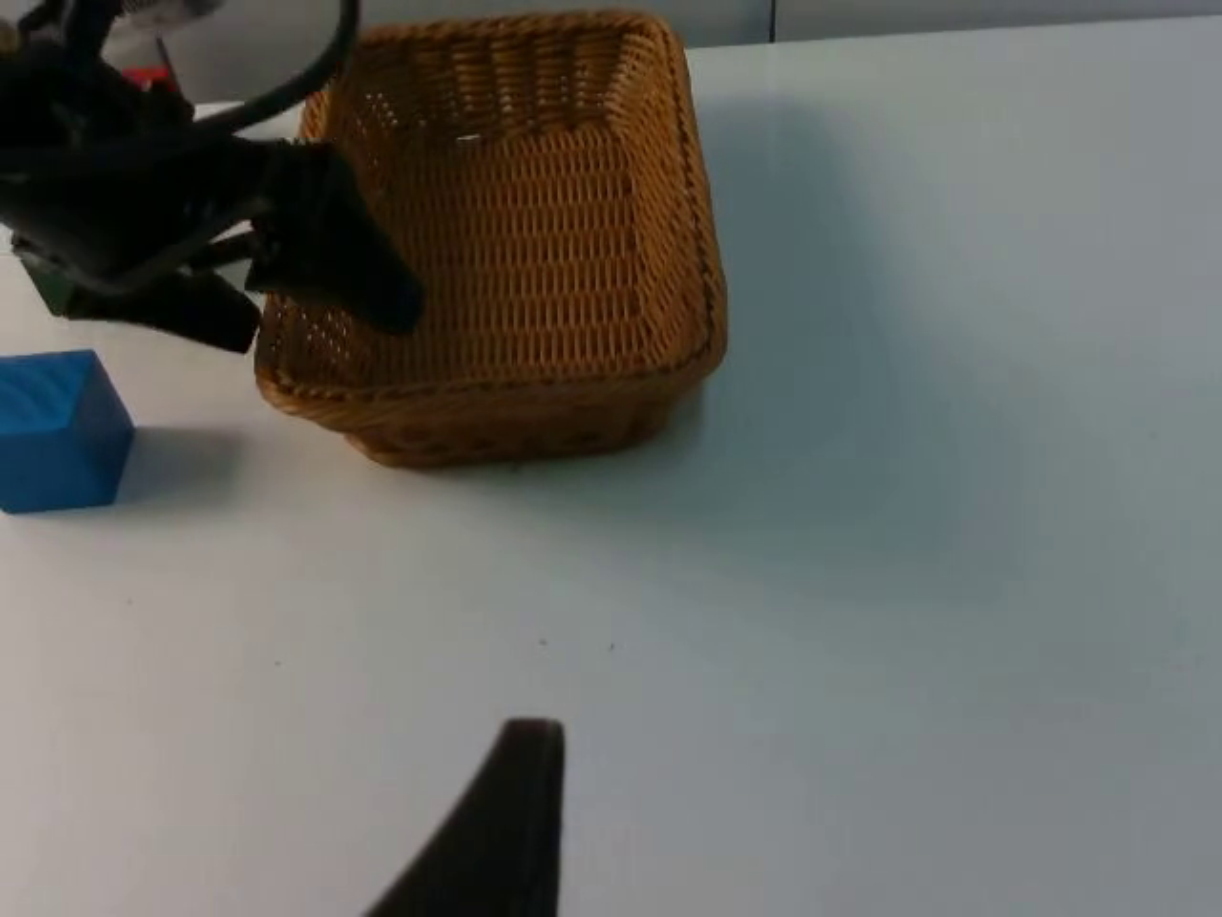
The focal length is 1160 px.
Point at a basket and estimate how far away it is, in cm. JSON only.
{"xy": [518, 409], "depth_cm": 46.6}
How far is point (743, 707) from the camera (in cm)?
43.6
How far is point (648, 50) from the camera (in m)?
0.63
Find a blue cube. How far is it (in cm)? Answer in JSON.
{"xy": [58, 430], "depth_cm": 48.6}
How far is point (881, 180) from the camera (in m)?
0.64
